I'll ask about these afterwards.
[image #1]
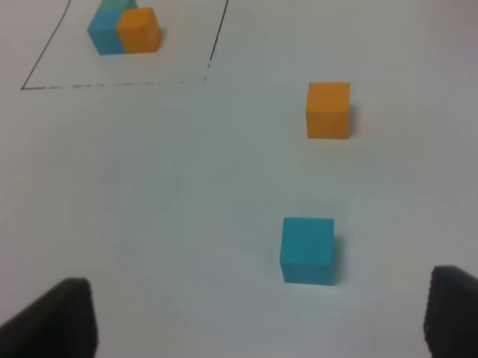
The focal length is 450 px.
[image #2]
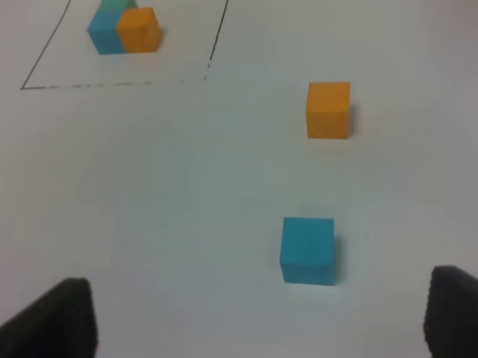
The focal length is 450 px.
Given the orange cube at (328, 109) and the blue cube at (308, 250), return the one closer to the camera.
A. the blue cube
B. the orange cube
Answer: A
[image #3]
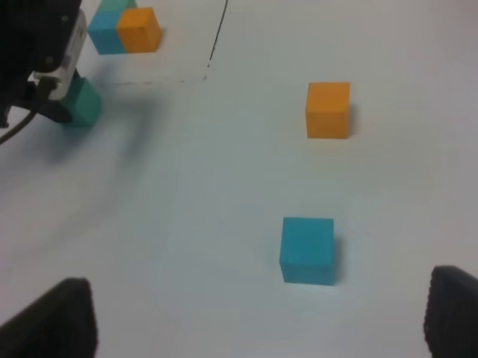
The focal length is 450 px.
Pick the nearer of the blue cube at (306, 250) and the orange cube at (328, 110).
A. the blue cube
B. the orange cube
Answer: A
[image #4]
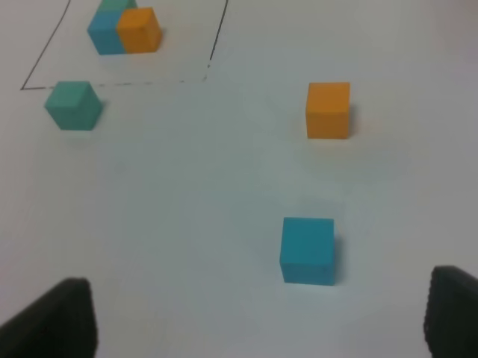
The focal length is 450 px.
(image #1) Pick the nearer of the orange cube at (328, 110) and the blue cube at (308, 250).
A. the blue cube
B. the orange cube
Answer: A
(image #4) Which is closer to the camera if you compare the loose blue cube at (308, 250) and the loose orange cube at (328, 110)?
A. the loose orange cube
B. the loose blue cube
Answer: B
